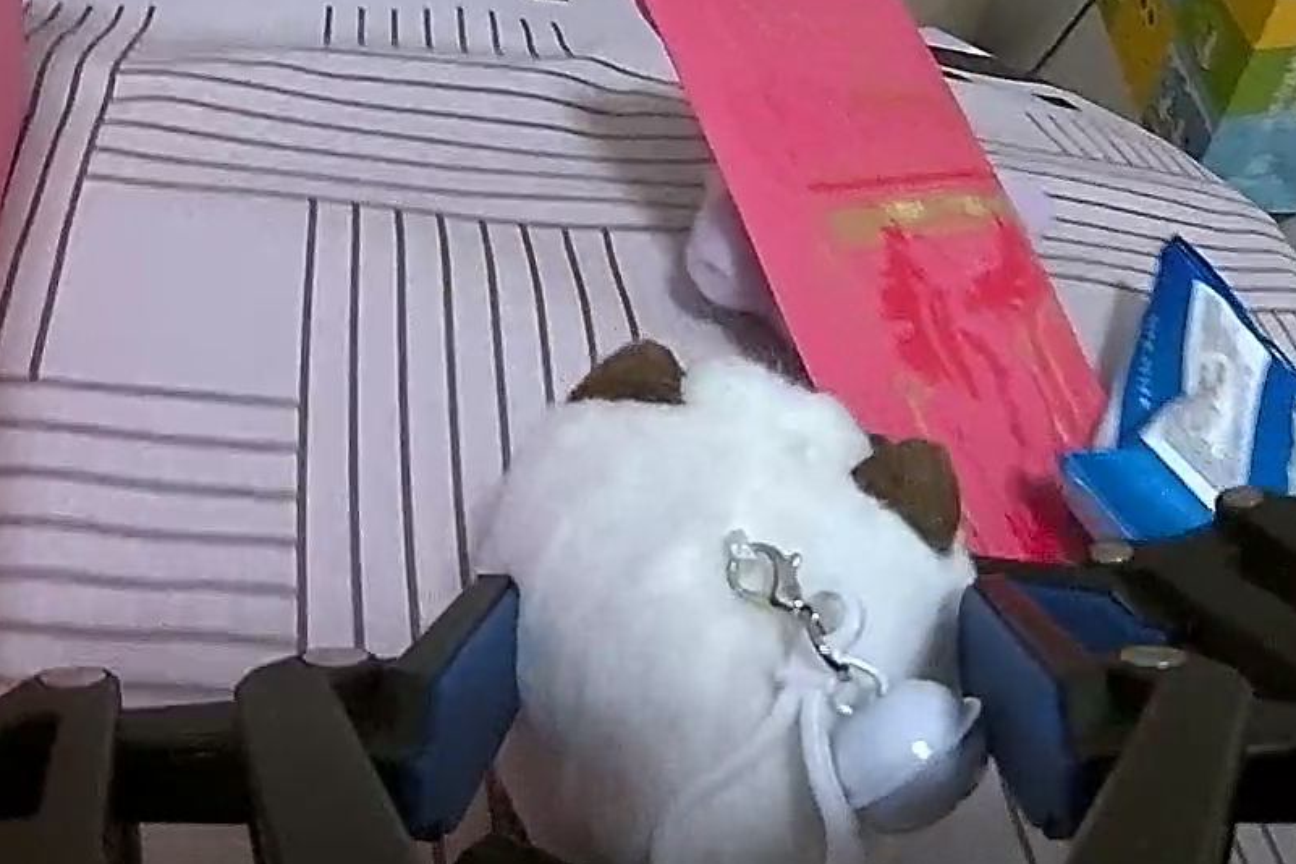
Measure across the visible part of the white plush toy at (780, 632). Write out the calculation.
Physical span ~ 5.4 cm
Opposite edges: (519, 649), (953, 621)
Span in pixels = sqrt((953 - 519)**2 + (649 - 621)**2) = 435 px
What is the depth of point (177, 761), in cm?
8.5
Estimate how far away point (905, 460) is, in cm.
16.3
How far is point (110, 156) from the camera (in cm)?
25.9
